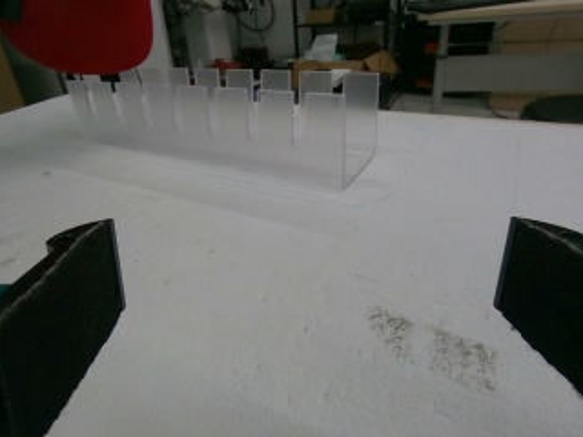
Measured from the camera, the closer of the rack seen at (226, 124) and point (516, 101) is the rack seen at (226, 124).
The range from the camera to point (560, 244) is 8.0 cm.
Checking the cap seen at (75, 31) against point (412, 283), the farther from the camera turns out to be the cap seen at (75, 31).
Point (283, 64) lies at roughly 329.7 cm from the camera.
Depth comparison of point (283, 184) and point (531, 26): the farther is point (531, 26).
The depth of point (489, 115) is 228.1 cm.
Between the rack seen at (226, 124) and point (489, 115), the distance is 234.6 cm.
